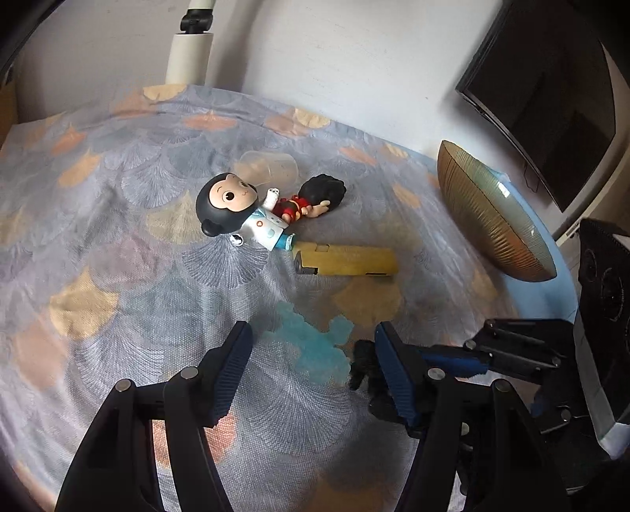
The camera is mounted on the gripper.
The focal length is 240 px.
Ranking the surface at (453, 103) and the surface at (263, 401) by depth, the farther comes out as the surface at (453, 103).
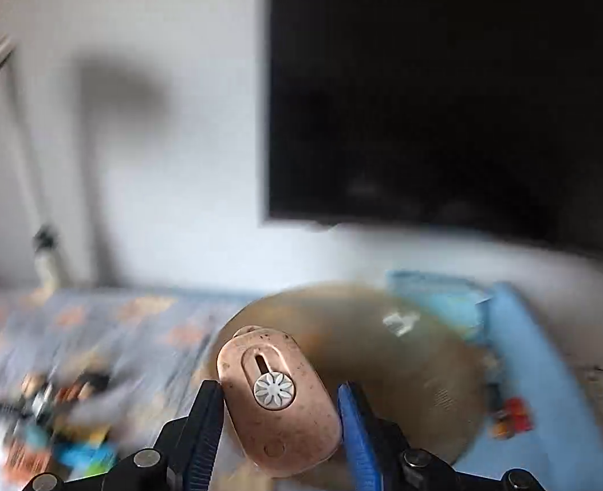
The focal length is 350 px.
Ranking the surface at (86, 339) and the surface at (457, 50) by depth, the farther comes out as the surface at (86, 339).
